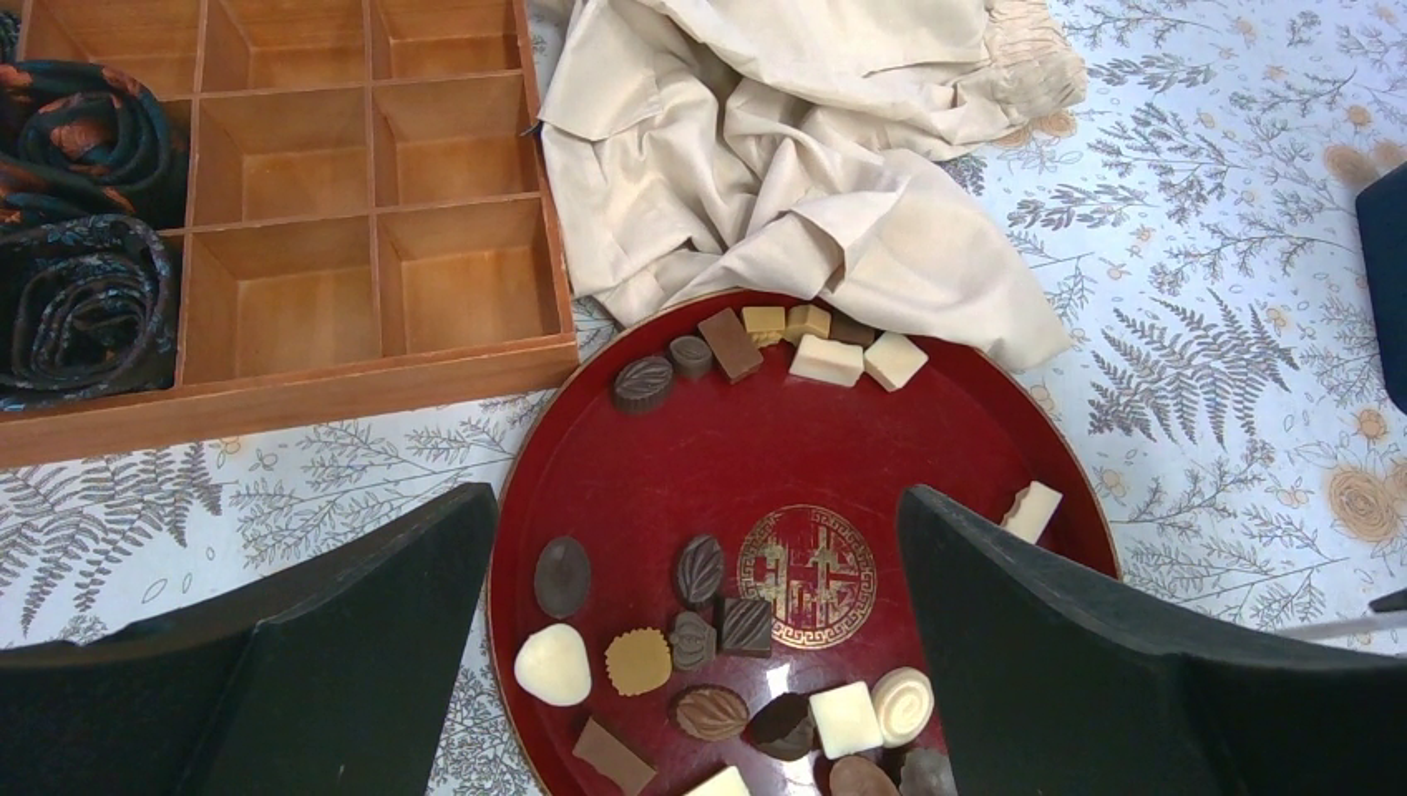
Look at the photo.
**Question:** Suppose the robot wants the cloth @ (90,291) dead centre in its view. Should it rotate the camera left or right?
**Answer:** Left.

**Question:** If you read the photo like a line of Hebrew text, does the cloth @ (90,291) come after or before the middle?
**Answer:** After.

